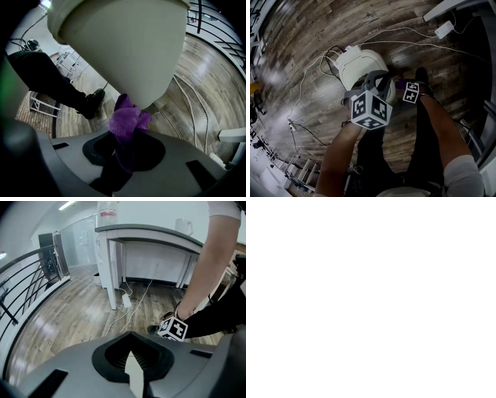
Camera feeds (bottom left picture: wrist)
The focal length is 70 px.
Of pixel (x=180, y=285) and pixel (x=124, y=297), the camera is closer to pixel (x=124, y=297).
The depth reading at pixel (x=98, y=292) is 41.5 inches.
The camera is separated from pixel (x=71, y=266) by 124.3 inches.
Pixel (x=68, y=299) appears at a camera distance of 37.5 inches.
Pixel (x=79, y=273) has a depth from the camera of 77.4 inches.
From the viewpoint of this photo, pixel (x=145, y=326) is 23.2 inches away.
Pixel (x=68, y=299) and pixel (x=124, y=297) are 35.7 inches apart.
